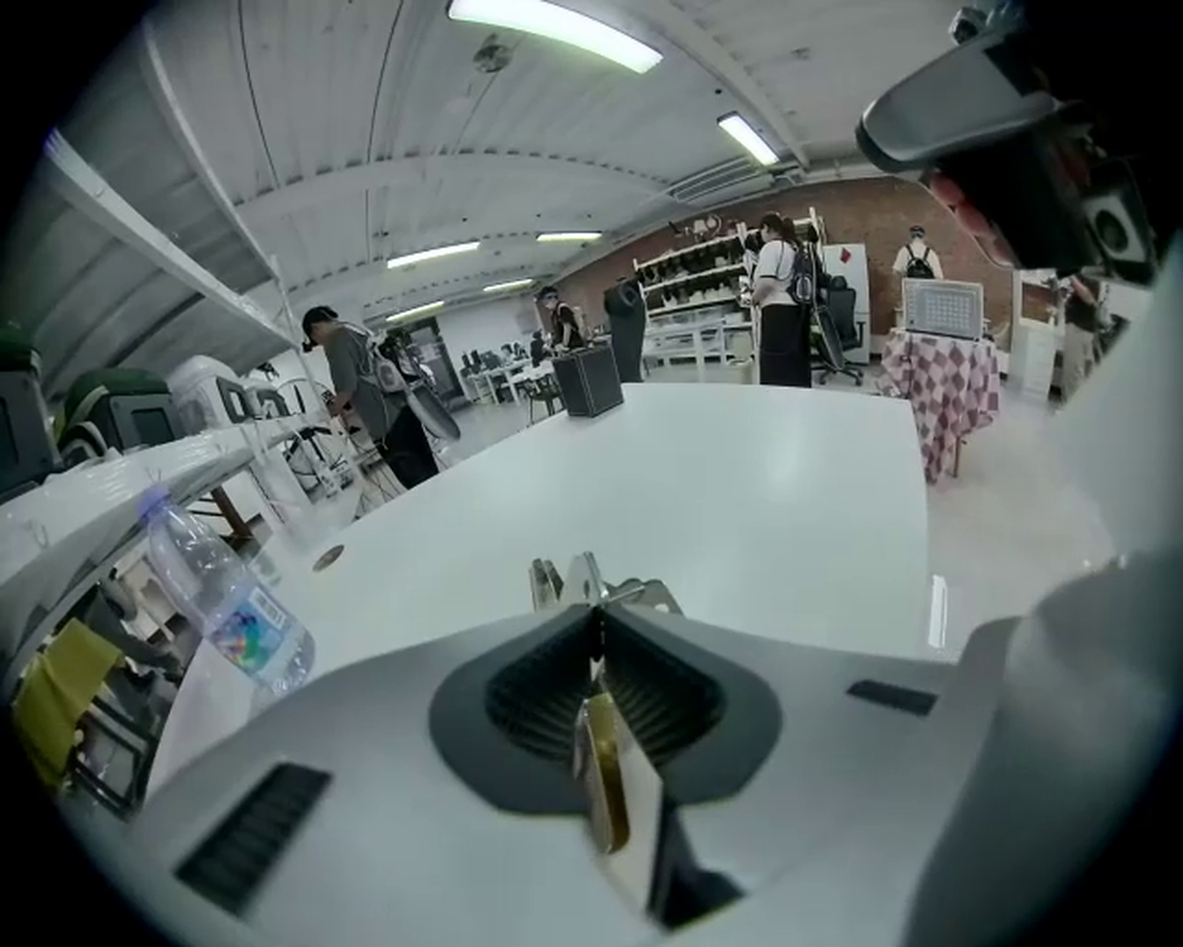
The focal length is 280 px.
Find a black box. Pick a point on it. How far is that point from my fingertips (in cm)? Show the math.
Where the fingertips would meet: at (612, 599), depth ≈ 11.0 cm
Black box: at (588, 383), depth ≈ 48.8 cm
Forward = object depth − fingertip depth = 48.8 − 11.0 = 37.8 cm
Right of the fingertips ≈ -1.7 cm
Down from the fingertips ≈ -21.2 cm
Total distance = √(forward² + right² + down²) = √(37.8² + (-1.7)² + (-21.2)²) = 43.4 cm
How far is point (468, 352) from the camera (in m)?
4.523
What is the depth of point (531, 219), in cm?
304.6
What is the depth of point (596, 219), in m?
3.463
